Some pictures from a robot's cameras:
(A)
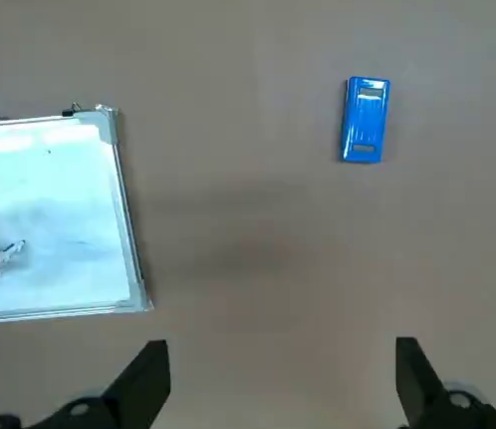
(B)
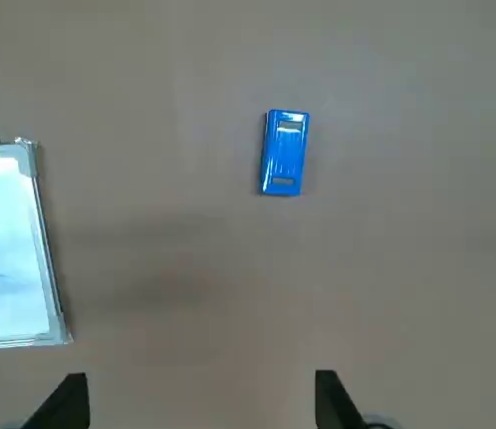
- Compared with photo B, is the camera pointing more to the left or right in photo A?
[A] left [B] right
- A
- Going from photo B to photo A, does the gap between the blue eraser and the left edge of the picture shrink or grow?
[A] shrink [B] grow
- B
